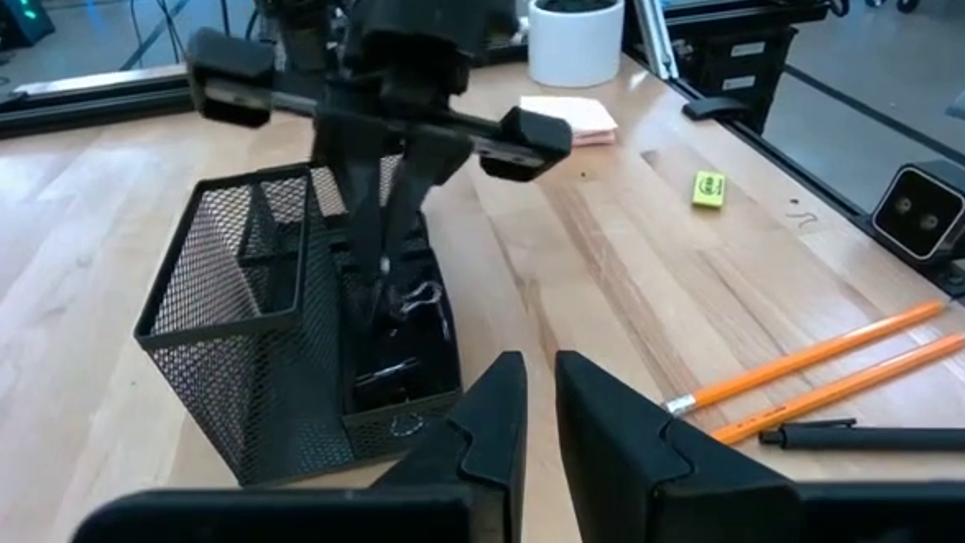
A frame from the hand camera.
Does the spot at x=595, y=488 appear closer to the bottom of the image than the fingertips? yes
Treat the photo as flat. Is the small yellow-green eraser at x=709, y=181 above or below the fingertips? above
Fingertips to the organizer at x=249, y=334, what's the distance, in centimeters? approximately 12.2 cm
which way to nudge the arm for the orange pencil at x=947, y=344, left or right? right
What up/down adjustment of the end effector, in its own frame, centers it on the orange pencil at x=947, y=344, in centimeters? down 7.0 cm
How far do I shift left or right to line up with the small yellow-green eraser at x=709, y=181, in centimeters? right 15.5 cm
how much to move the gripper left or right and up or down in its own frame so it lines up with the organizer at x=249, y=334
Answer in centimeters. left 9.4 cm, down 2.8 cm
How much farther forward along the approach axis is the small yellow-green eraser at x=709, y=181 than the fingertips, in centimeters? approximately 29.9 cm
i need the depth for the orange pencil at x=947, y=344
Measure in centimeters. approximately 27.1 cm
